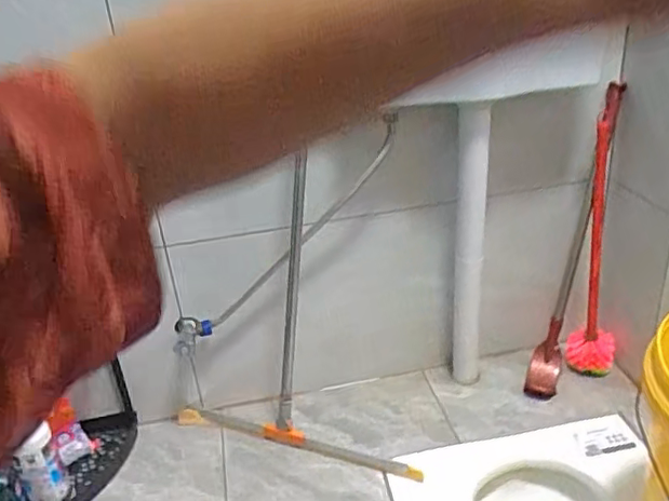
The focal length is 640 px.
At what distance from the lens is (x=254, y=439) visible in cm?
110.6

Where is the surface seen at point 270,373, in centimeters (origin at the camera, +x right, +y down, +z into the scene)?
(-11.9, 23.0, 119.1)

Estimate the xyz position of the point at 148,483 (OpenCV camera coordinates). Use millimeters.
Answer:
(-308, 387, 1056)

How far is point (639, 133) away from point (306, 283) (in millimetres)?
600

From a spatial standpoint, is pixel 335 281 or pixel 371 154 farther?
pixel 335 281

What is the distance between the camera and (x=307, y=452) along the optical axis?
1.09 m

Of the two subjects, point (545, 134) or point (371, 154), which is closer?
point (371, 154)

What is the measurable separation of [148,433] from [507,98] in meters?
0.84

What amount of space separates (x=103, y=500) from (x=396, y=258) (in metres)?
0.63

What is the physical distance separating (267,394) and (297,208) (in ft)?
1.35

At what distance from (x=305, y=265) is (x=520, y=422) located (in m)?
0.47

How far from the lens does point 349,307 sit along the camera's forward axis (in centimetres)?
116.0

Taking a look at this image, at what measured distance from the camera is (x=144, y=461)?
42.98 inches

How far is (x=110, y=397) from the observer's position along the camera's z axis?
45.50 inches

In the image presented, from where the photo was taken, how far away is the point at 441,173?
1.03m

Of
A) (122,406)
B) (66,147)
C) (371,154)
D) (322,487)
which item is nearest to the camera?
(66,147)

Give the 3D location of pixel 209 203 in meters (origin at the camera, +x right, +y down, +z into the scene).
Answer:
(-0.185, -0.069, 0.947)

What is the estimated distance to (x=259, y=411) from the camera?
1210 millimetres

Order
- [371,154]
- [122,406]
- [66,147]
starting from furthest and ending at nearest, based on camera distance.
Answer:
[122,406] → [371,154] → [66,147]

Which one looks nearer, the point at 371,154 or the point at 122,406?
the point at 371,154

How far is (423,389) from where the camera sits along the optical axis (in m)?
1.19

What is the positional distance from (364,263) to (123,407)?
512mm

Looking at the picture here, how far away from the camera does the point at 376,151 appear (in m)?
0.94
